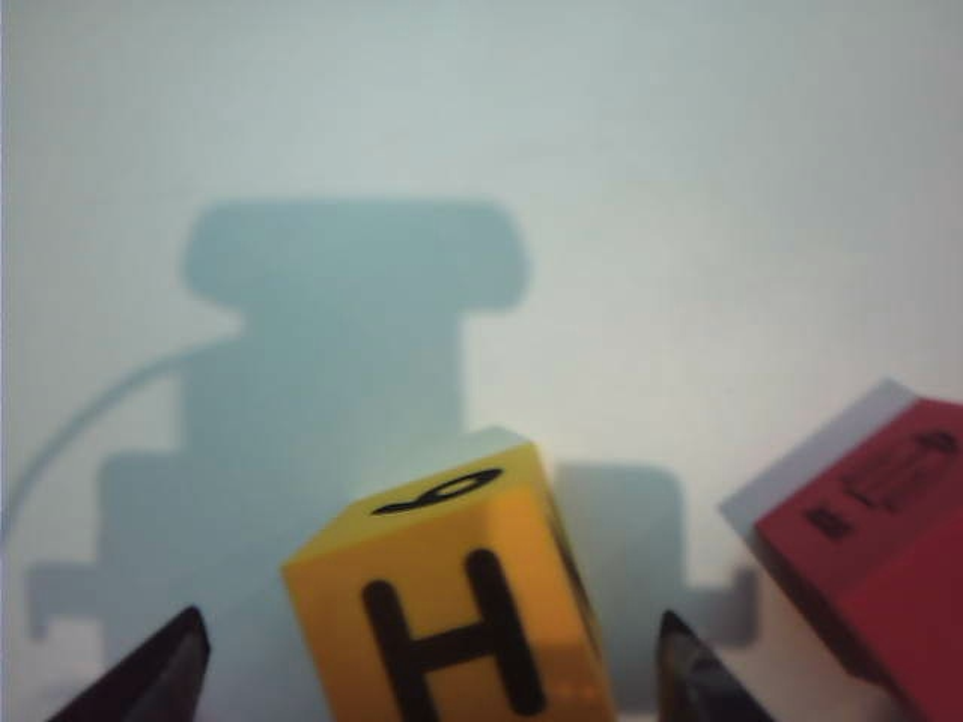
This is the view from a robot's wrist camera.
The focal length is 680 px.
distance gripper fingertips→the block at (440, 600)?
21 mm.
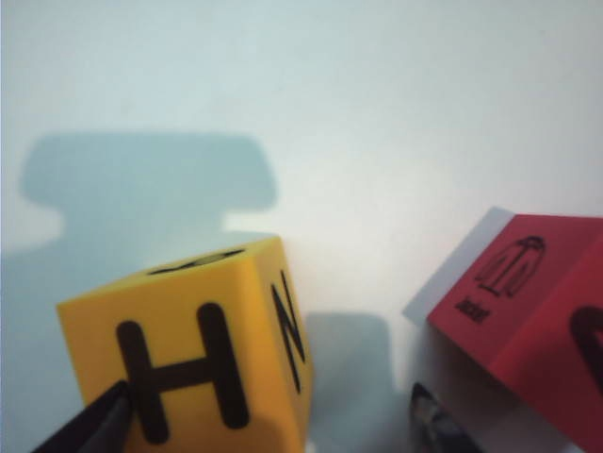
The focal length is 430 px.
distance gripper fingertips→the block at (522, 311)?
69 mm.
